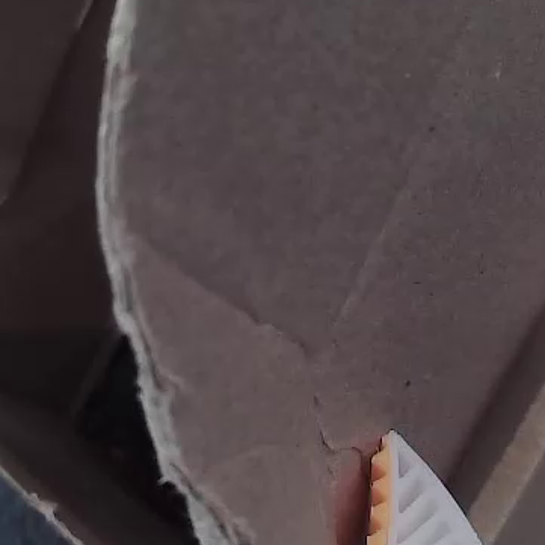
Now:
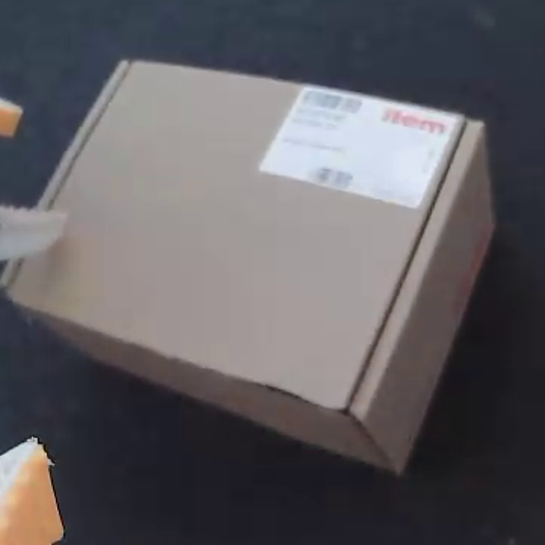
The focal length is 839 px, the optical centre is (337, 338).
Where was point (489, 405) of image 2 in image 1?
out of view
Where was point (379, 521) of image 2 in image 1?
out of view
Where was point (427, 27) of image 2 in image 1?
out of view
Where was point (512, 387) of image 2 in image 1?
out of view
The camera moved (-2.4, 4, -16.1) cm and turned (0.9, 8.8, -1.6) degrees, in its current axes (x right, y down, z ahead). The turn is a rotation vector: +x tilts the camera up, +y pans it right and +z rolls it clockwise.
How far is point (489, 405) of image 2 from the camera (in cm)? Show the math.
Same point in image 1: out of view, so can't triangulate
Depth by eye ≈ 35.6 cm
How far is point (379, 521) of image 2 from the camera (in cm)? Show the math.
Same point in image 1: out of view, so can't triangulate
Depth by eye ≈ 34.7 cm
